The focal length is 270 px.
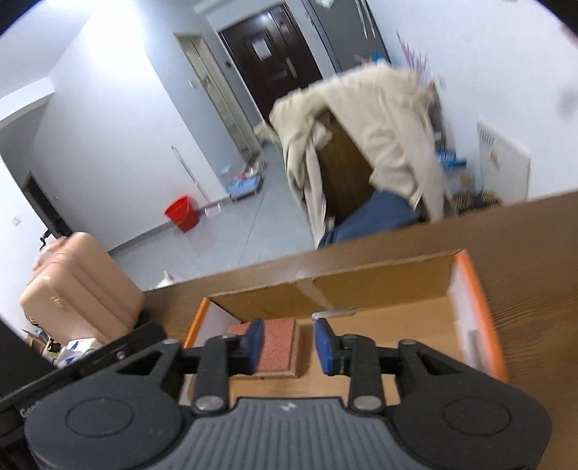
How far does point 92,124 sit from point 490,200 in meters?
3.54

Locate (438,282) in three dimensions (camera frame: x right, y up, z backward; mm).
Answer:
(168, -25, -274)

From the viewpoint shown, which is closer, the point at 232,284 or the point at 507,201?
the point at 232,284

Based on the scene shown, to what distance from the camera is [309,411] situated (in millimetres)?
53

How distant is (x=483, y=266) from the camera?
288 millimetres

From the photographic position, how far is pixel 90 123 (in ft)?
6.82

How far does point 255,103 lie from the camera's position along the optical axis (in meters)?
3.86

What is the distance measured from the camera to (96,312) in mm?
401

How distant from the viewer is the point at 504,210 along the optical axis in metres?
0.33

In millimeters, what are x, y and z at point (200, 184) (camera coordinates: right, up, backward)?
(-938, 791, -2612)

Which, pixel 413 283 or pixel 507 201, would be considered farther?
pixel 507 201

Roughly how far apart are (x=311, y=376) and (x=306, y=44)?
14.591 feet

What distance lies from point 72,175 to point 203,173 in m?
2.01

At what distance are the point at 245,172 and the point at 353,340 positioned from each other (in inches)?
122.24

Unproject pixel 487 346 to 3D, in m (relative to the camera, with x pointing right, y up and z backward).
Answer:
(0.164, -0.071, -0.170)

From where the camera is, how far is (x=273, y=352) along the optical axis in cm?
29.8

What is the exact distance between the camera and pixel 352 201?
2.970ft

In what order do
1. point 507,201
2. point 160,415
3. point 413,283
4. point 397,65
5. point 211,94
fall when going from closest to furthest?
point 160,415, point 413,283, point 507,201, point 397,65, point 211,94

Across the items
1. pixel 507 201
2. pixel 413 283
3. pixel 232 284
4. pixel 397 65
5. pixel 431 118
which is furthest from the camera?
pixel 397 65

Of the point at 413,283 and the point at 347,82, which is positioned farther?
the point at 347,82

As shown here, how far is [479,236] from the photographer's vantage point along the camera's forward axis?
12.72 inches

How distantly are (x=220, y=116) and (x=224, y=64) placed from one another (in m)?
1.23

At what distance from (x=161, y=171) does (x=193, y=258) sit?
3.597 ft
